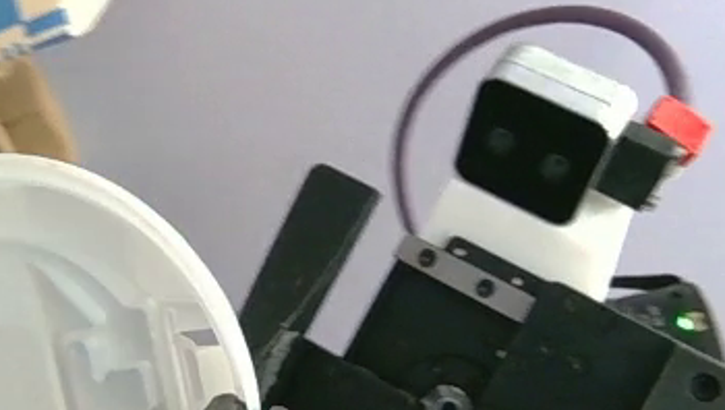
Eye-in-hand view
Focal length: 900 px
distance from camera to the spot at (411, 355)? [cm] The camera is 28.0 cm from the spot at (411, 355).
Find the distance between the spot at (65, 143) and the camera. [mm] 683 mm, roughly.
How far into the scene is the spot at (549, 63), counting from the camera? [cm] Looks like 27.5 cm.
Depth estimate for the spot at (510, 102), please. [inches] I'd estimate 10.7 in.
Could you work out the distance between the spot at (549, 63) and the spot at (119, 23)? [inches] Best guess: 23.1 in.
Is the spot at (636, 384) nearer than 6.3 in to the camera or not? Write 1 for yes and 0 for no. 0
